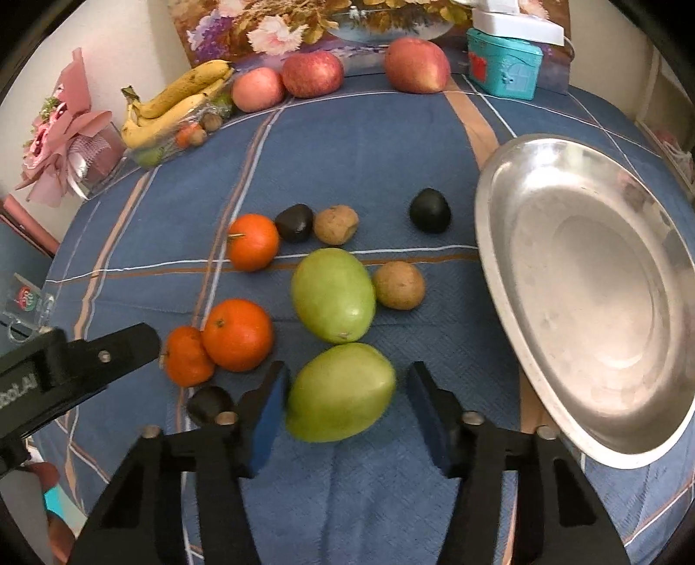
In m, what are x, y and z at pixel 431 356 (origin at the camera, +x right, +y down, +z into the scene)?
(0.043, 0.029, 0.127)

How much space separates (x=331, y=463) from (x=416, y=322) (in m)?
0.085

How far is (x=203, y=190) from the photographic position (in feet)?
0.741

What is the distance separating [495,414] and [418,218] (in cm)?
11.7

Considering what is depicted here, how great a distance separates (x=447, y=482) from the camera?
3.91 inches

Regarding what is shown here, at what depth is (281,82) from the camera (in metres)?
0.256

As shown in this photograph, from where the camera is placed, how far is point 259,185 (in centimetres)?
20.5

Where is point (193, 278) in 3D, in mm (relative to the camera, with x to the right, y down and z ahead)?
(-117, -15, 180)

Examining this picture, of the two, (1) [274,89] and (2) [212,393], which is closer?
(2) [212,393]

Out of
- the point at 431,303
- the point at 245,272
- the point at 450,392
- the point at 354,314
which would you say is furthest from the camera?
the point at 245,272

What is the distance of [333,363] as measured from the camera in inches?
4.06

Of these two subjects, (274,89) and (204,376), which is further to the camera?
(274,89)

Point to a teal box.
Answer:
(504,65)

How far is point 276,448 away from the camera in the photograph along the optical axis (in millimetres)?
122

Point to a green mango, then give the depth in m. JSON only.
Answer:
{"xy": [341, 391], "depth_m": 0.097}

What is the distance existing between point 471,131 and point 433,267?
14.0 centimetres

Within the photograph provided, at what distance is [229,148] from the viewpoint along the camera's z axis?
0.248m

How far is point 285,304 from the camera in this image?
15.6 centimetres

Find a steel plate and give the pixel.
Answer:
[586,296]

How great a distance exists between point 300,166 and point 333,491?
9.06 inches
